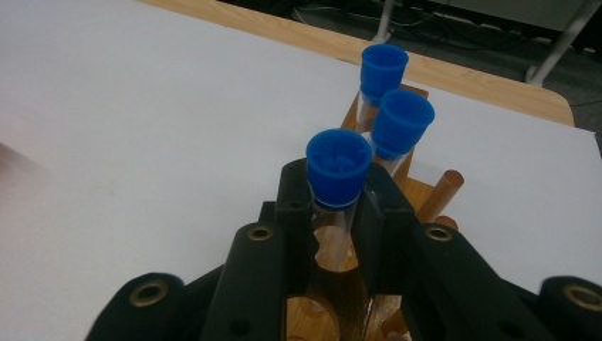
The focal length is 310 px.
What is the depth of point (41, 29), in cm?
35.8
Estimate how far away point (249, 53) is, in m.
0.343
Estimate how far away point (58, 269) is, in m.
0.181
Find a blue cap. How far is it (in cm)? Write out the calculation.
Position in the image: (340, 151)
Edge pixels: (339, 130), (339, 209)
Apparent size = 209 - 130 = 79 px
True size ≈ 2.2 cm
Distance = focal length × true size / apparent size = 310 × 2.2 / 79 = 8.6 cm
